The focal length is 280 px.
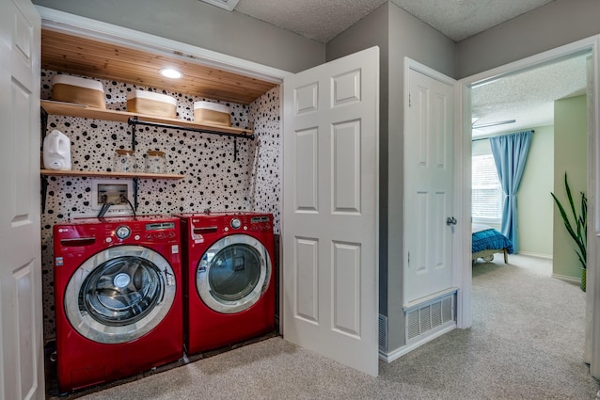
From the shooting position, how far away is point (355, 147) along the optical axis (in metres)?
1.88

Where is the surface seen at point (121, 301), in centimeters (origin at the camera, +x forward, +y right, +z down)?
(185, -115, 66)

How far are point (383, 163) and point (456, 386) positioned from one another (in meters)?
1.47

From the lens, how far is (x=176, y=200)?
8.76 ft

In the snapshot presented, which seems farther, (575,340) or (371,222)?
(575,340)

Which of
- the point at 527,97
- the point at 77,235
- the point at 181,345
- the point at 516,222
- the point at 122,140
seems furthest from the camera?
the point at 516,222

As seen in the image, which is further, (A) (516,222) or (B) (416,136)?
(A) (516,222)

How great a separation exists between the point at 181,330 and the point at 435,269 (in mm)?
2045

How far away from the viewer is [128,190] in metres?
2.45

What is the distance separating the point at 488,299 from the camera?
10.6 ft

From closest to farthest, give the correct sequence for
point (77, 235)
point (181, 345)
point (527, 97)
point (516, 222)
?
point (77, 235) < point (181, 345) < point (527, 97) < point (516, 222)

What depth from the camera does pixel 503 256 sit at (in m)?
5.43

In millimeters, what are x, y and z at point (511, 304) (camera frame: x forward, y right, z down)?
(3079, 2286, 1129)

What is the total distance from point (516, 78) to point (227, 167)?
3.54 m

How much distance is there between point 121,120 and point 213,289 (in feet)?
5.16

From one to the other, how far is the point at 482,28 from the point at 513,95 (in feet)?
7.06

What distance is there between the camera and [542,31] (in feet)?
6.83

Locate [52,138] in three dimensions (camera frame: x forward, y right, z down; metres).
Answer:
(1.93, -1.68, -0.42)

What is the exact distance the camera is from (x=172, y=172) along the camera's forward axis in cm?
266

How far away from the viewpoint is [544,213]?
17.9 ft

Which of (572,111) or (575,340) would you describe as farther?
(572,111)

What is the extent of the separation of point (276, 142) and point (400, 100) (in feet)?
3.48

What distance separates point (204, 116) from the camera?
101 inches
